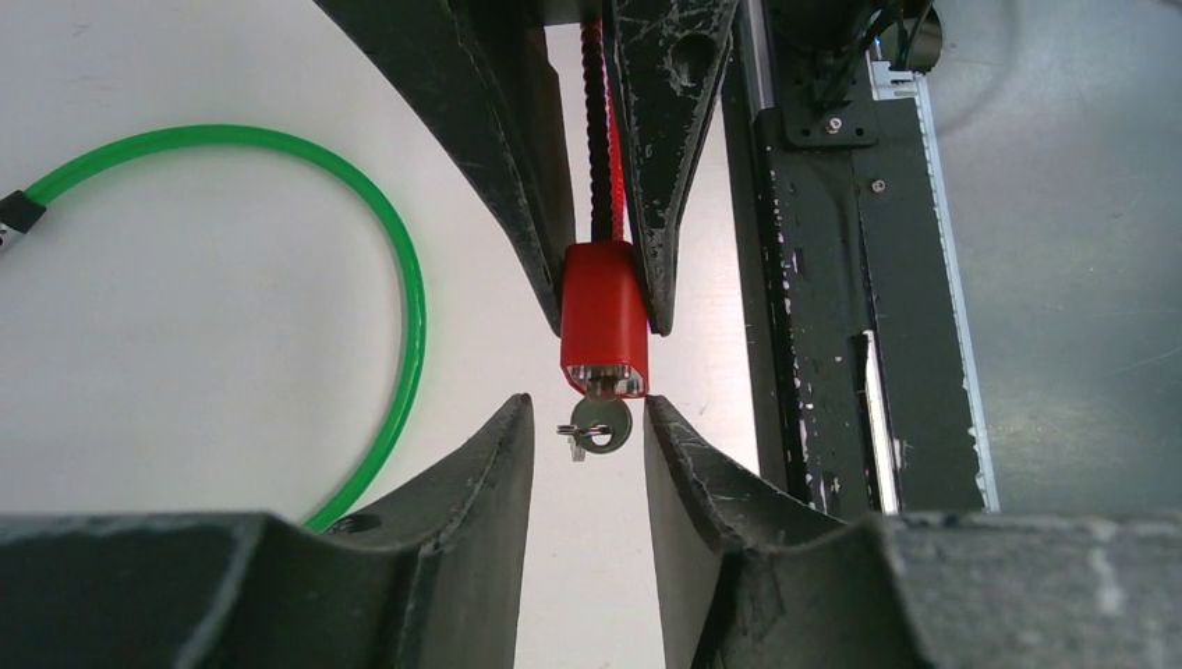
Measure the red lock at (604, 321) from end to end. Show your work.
Actual size ≈ 3.3 cm
Endpoints: (604, 241), (604, 382)
Size in pixels = 382 − 241 = 141 px
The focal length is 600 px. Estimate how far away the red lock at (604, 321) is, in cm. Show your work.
Distance = focal length × actual size / size in pixels = 600 × 3.3 / 141 = 14.0 cm
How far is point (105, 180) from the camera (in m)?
0.387
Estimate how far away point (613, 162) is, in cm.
15.6
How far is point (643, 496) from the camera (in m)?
0.380
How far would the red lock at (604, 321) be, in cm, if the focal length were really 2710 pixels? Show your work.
Distance = focal length × actual size / size in pixels = 2710 × 3.3 / 141 = 63.4 cm
